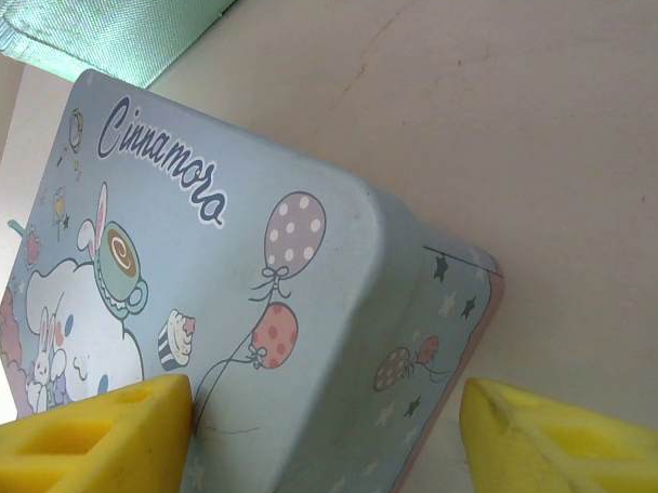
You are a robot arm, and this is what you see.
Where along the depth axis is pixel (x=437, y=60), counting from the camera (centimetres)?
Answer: 15.5
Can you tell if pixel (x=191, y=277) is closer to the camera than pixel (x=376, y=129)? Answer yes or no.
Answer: yes
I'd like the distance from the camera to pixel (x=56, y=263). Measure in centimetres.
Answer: 14.9
